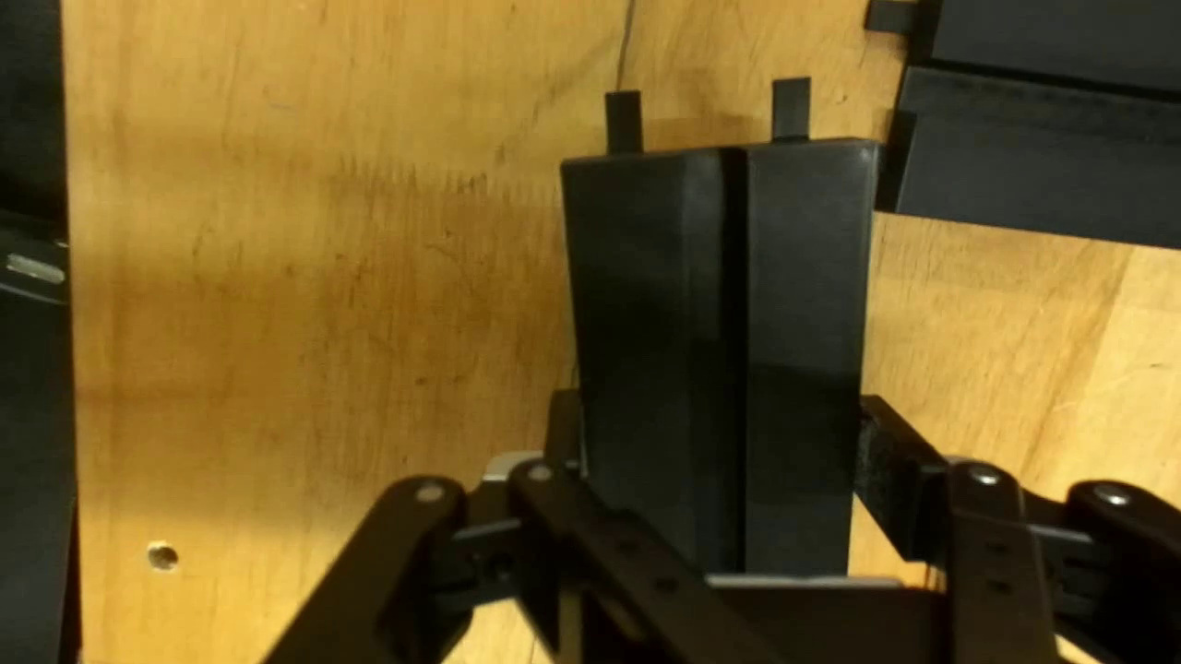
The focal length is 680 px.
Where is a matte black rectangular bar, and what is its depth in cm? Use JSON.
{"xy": [814, 178], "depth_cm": 13.8}
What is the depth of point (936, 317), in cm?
19.8
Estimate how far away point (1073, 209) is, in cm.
17.7
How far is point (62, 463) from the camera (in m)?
0.290
